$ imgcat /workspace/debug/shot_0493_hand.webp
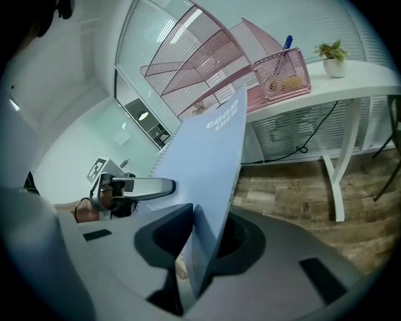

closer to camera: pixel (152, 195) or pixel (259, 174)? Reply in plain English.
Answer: Closer: pixel (152, 195)
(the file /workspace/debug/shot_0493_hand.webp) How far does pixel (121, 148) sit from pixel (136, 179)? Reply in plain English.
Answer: ~208.4 cm
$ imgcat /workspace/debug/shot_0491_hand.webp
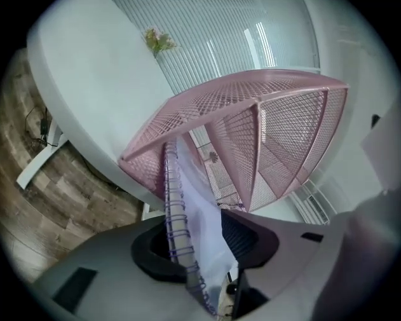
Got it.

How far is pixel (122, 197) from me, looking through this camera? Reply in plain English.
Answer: Looks like 67.1 cm.
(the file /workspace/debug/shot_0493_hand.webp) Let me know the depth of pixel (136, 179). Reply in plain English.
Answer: It's roughly 12.4 cm from the lens.
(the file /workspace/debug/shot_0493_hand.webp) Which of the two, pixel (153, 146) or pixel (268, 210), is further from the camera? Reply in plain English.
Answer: Pixel (153, 146) is the more distant one.
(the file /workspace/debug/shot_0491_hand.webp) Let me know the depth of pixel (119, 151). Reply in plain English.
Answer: Its depth is about 5.3 cm.
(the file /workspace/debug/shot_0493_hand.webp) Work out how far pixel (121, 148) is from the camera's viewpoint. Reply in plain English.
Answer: I'd estimate 157.1 cm.
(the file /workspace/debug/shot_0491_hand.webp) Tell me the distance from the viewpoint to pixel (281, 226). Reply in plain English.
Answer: Approximately 4.0 cm.
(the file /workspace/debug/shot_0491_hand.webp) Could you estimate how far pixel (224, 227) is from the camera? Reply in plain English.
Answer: Roughly 8.4 cm.
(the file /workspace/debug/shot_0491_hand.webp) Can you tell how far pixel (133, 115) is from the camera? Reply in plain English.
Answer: I'd say 8.1 cm.
